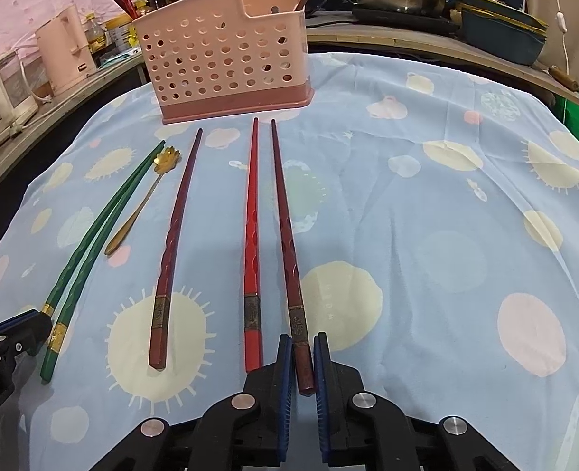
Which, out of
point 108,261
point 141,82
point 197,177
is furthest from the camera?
point 141,82

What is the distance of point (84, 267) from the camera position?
0.17m

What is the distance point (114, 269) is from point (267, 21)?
0.821 feet

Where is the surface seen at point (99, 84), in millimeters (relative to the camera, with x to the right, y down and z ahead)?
(-391, -325, 455)

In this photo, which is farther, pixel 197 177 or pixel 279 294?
pixel 197 177

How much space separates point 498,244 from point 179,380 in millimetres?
187

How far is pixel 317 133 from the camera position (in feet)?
0.80

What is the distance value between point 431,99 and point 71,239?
367mm

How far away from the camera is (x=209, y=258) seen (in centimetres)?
16.5

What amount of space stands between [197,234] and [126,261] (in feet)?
0.18

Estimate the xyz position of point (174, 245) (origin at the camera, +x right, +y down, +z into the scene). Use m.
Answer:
(-0.072, 0.005, 0.174)

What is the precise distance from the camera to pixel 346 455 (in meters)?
0.06

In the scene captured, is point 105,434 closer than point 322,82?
Yes

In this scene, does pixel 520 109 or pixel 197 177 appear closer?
pixel 197 177

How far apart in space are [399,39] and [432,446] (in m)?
0.63

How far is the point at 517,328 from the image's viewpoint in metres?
0.11

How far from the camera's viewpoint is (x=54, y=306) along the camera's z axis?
155 mm

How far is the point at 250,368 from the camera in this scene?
0.12 m

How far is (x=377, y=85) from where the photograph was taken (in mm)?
293

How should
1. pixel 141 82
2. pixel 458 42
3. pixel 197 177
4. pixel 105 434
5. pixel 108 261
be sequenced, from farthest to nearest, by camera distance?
pixel 141 82 → pixel 458 42 → pixel 197 177 → pixel 108 261 → pixel 105 434

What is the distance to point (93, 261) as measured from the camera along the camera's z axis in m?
0.18

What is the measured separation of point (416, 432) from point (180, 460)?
2.51 inches

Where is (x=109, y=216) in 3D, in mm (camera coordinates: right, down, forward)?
(-148, -19, 210)
